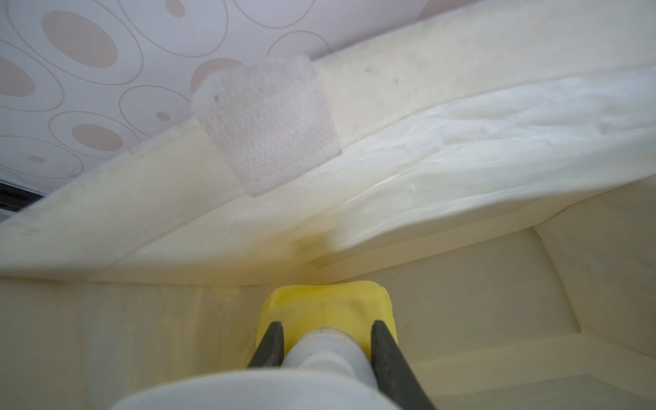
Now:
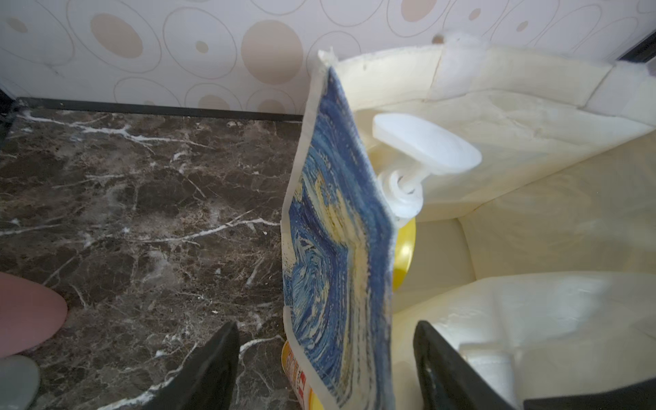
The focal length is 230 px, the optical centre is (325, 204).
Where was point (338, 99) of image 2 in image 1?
moved
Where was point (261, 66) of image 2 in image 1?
hidden
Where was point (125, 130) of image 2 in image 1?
hidden
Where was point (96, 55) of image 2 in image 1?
[96, 158]
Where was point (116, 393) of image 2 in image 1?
out of view
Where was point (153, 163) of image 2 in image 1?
hidden
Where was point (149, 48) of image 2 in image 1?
[125, 136]
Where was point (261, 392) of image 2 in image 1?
out of view
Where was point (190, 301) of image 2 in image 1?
hidden
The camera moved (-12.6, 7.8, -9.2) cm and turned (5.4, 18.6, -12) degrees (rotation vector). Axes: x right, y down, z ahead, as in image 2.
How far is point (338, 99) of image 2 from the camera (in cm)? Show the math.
In image 1: it moved, so can't triangulate
Estimated depth ≈ 10.3 cm
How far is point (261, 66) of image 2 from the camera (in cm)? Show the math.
In image 1: hidden, so can't triangulate
Estimated depth ≈ 40.9 cm
